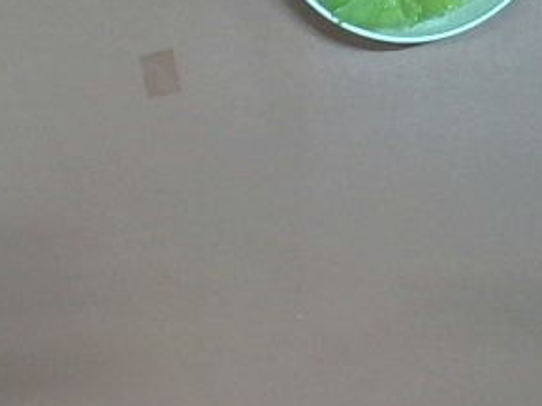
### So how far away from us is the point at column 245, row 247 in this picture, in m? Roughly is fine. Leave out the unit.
0.53

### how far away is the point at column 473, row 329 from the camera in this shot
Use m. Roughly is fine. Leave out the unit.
0.56

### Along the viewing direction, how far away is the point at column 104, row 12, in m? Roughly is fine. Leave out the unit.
0.50

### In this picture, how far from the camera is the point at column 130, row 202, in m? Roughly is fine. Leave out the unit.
0.51

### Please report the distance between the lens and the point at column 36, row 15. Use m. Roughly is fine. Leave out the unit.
0.49

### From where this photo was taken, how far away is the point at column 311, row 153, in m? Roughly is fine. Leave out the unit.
0.53

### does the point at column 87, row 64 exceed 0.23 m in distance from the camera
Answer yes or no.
Yes

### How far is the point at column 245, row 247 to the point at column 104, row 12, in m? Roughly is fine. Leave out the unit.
0.19

